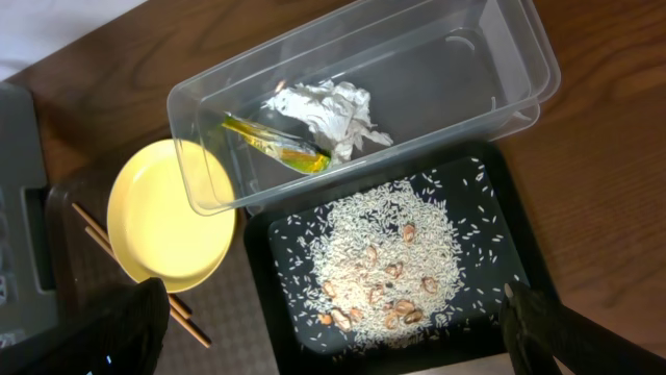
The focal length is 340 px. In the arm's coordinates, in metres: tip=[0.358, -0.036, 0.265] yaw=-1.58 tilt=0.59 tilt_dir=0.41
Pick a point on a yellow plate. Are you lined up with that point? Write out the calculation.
Yellow plate: pixel (170, 241)
Where the gripper would land: (398, 245)
Offset right in the picture ≈ -0.285 m
Offset up in the picture ≈ -0.002 m
Picture right, in the arm's axes = (cos(yaw), sin(yaw)) = (cos(-1.58), sin(-1.58)) = (-0.009, -1.000)
Picture up, in the arm's axes = (-sin(yaw), cos(yaw)) = (1.000, -0.009)
Move = offset right × picture right + offset up × picture up = -0.285 × (-0.009, -1.000) + (-0.002) × (1.000, -0.009) = (0.001, 0.285) m
New position = tip + move = (0.358, -0.036) + (0.001, 0.285) = (0.359, 0.249) m
Distance to move = √(0.001² + 0.285²) = 0.285 m
Lined up (within 0.02 m)? 0.285 ≥ 0.02, so no
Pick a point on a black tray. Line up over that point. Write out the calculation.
Black tray: pixel (452, 165)
Where the gripper would land: (398, 245)
Offset right in the picture ≈ 0.056 m
Offset up in the picture ≈ 0.083 m
Picture right, in the arm's axes = (cos(yaw), sin(yaw)) = (cos(-1.58), sin(-1.58)) = (-0.009, -1.000)
Picture up, in the arm's axes = (-sin(yaw), cos(yaw)) = (1.000, -0.009)
Move = offset right × picture right + offset up × picture up = 0.056 × (-0.009, -1.000) + 0.083 × (1.000, -0.009) = (0.082, -0.057) m
New position = tip + move = (0.358, -0.036) + (0.082, -0.057) = (0.440, -0.093) m
Distance to move = √(0.082² + (-0.057)²) = 0.100 m
Lined up already (within 0.02 m)? 0.100 ≥ 0.02, so no
